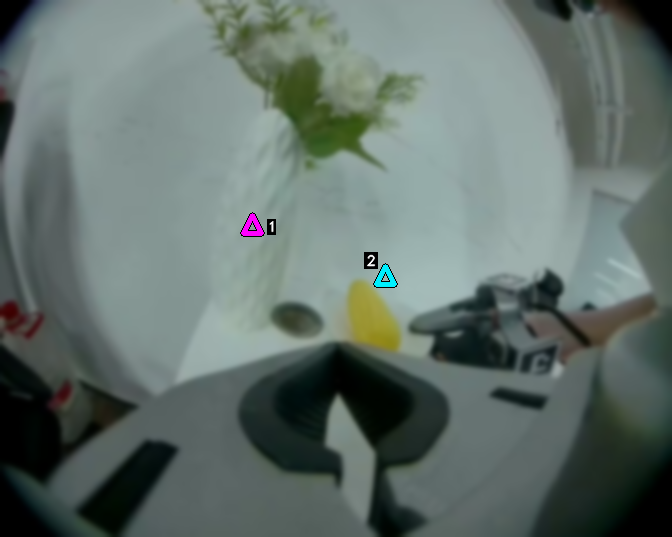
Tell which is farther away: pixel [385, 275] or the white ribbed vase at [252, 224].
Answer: Pixel [385, 275]
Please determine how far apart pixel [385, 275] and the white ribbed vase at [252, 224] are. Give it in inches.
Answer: 13in
